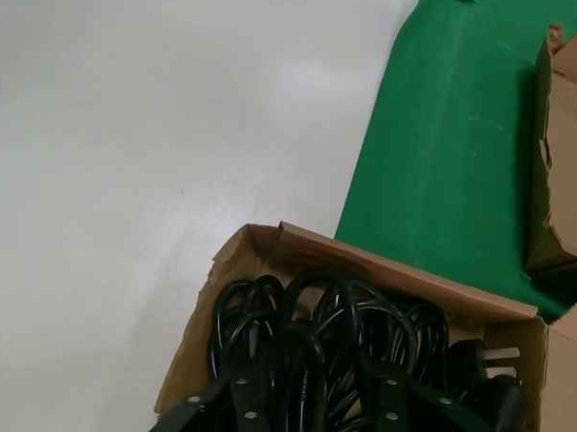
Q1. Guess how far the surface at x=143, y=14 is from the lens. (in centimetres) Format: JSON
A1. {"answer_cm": 34.2}

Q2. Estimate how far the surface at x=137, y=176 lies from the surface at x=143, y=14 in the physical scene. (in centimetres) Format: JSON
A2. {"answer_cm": 16.6}

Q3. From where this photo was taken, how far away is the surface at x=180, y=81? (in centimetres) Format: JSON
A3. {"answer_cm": 32.4}

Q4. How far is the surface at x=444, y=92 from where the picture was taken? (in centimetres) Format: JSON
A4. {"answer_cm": 35.3}

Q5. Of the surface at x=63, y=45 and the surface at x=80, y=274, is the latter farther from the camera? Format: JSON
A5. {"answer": false}

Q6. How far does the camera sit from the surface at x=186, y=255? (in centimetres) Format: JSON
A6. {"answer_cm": 27.1}

